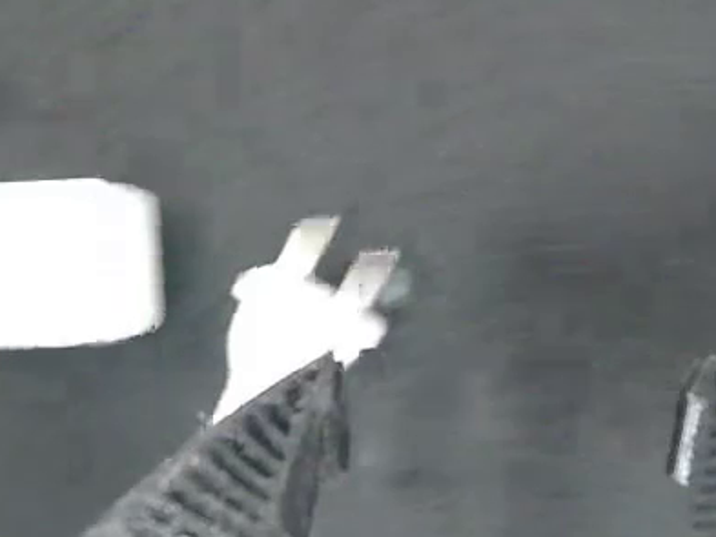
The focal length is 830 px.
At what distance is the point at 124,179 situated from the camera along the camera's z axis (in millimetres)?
172

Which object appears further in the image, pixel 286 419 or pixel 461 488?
pixel 461 488

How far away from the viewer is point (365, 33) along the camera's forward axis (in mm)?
164

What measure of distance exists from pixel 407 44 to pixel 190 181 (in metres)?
0.051

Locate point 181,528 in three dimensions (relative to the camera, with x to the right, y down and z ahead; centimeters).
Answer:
(-2.0, 2.9, 9.5)

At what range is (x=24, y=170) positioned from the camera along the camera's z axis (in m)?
0.176

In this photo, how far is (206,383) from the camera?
0.549ft

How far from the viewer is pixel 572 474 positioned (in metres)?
0.154

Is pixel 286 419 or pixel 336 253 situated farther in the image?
pixel 336 253

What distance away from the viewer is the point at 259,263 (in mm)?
166

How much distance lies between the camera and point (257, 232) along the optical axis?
0.546 ft

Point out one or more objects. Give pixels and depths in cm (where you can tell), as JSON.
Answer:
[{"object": "white block", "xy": [8, 261], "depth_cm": 15.6}, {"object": "two-prong plug", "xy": [310, 303]}]

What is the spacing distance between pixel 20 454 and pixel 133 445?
0.024 meters

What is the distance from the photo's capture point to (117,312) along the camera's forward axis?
160mm

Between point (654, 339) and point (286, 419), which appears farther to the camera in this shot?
point (654, 339)

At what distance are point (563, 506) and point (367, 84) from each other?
0.295ft

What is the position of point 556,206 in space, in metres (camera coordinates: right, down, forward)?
(0.038, -0.012, 0.156)

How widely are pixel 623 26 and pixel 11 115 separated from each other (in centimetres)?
12.5
